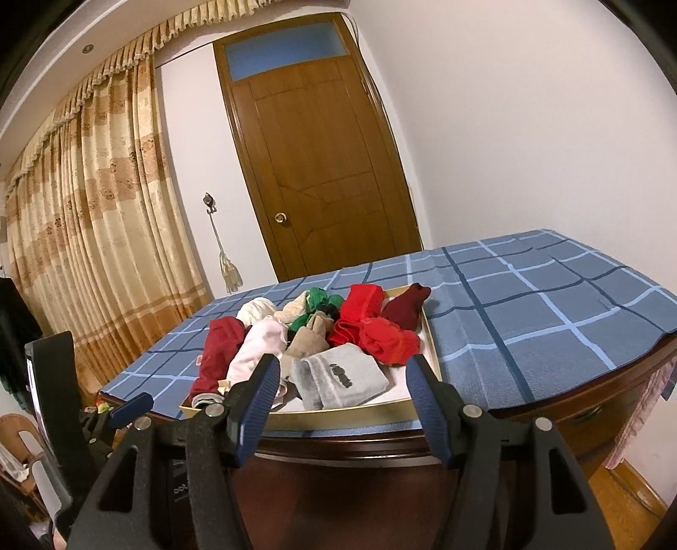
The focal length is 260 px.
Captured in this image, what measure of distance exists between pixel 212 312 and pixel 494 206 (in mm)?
1071

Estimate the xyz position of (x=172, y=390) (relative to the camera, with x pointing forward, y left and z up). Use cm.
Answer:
(35.9, 29.3, -17.2)

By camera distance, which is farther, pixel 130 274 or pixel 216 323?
pixel 130 274

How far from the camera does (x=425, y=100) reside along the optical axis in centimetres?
95.4

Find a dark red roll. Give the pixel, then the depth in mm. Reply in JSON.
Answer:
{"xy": [218, 355], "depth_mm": 299}

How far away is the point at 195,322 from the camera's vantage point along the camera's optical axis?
694 mm

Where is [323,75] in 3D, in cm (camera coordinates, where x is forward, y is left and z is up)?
(118.3, 10.6, 131.9)

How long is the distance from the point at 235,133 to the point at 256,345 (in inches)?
57.03

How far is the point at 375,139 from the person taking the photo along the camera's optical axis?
4.451 feet

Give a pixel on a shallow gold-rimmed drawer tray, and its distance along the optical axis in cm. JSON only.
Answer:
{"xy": [360, 413], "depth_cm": 20.7}

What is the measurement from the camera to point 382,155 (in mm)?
1392

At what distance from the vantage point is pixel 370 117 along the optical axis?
1308 millimetres

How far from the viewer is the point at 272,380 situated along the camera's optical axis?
10.6cm

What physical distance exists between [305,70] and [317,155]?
0.610 m

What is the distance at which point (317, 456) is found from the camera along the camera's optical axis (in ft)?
0.708

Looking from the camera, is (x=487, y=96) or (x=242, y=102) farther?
(x=242, y=102)

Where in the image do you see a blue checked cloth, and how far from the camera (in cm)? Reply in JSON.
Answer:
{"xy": [550, 321], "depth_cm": 24.8}

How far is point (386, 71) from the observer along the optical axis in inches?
44.66

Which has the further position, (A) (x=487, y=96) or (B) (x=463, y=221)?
(B) (x=463, y=221)

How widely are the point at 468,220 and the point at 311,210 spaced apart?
2.801 feet
